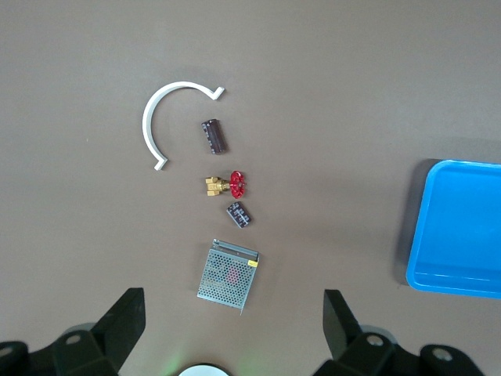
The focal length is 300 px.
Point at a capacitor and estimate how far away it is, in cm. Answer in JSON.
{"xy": [214, 135], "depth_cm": 56.4}
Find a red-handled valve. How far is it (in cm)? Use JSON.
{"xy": [227, 186], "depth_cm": 58.3}
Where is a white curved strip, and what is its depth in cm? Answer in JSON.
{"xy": [146, 121], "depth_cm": 56.5}
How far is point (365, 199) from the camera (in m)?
0.60
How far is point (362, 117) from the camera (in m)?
0.57
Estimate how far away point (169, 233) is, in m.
0.63
